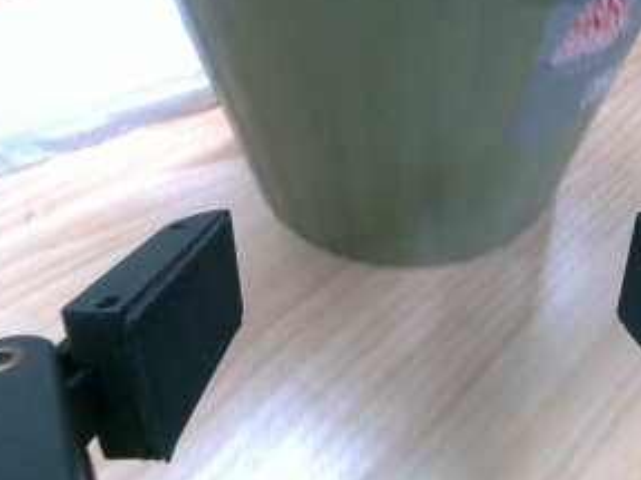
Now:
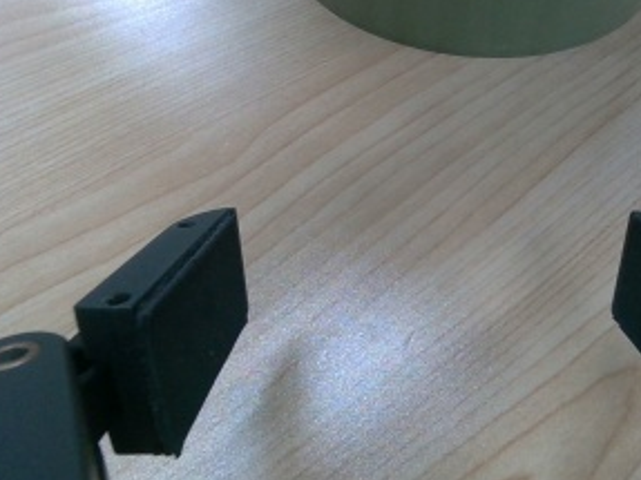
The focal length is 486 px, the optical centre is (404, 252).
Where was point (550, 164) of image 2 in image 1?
[474, 371]
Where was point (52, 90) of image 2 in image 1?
[53, 328]
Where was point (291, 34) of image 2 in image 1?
[256, 256]
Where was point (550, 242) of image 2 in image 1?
[475, 450]
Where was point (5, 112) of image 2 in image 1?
hidden
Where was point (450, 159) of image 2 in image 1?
[391, 374]
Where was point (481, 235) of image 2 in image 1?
[418, 448]
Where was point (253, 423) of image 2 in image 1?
out of view
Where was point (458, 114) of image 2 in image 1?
[398, 328]
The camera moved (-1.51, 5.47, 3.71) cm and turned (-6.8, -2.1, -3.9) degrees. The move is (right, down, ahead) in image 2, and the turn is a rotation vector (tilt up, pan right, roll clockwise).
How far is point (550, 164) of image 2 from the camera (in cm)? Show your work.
Match in image 1: (474, 371)
Lens distortion: small
Corrected for the turn = (474, 371) rotated by (6.8, 2.1, 3.9) degrees = (484, 317)
Parallax in y = 317 − 164 = 153 px
Pixels from centre = 317 − 252 = 65 px
Depth = (focal length × move down − pixels from centre × move ahead) ÷ parallax = (486 × 5.47 − 65 × 3.71) ÷ 153 = (2658.42 − 241.15) ÷ 153 = 2417.27 ÷ 153 = 15.8 cm
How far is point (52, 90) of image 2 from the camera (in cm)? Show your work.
Match in image 1: (53, 328)
Lens distortion: small
Corrected for the turn = (53, 328) rotated by (6.8, 2.1, 3.9) degrees = (80, 246)
Parallax in y = 246 − 90 = 156 px
Pixels from centre = 246 − 252 = -6 px
Depth = (focal length × move down − pixels from centre × move ahead) ÷ parallax = (486 × 5.47 − (-6) × 3.71) ÷ 156 = (2658.42 − (-22.26)) ÷ 156 = 2680.68 ÷ 156 = 17.2 cm
